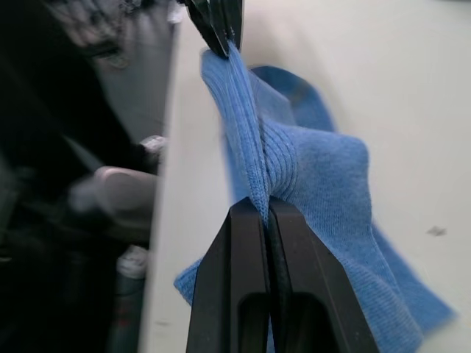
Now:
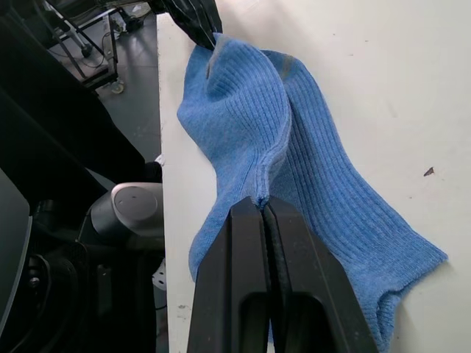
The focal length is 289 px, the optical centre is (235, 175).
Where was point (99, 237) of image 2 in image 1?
[76, 220]
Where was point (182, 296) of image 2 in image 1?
[161, 309]
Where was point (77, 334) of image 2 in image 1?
[36, 321]
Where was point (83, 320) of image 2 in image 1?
[45, 307]
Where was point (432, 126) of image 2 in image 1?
[444, 185]
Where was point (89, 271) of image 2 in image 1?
[61, 255]
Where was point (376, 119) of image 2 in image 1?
[390, 165]
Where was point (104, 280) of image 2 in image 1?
[75, 267]
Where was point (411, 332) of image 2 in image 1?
out of view
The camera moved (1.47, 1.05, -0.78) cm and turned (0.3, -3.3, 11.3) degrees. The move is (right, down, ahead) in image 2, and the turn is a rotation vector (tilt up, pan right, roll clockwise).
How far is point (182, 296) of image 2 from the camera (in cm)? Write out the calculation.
Match in image 1: (161, 309)
Lens distortion: small
Corrected for the turn = (161, 309) rotated by (-0.3, 3.3, -11.3) degrees = (206, 320)
Disparity in x = 206 - 182 = 24 px
Pixels from centre = 206 - 235 = -29 px
Depth = (focal length · move right - pixels from centre · move ahead) / disparity = (289 · 1.47 - (-29) · (-0.78)) / 24 = (424.83 - 22.62) / 24 = 402.21 / 24 = 16.8 cm
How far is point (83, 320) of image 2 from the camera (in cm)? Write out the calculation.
Match in image 1: (45, 307)
Lens distortion: small
Corrected for the turn = (45, 307) rotated by (-0.3, 3.3, -11.3) degrees = (96, 337)
Disparity in y = 337 - 320 = 17 px
Pixels from centre = 337 - 175 = 162 px
Depth = (focal length · move down - pixels from centre · move ahead) / disparity = (289 · 1.05 - 162 · (-0.78)) / 17 = (303.45 - (-126.36)) / 17 = 429.81 / 17 = 25.3 cm
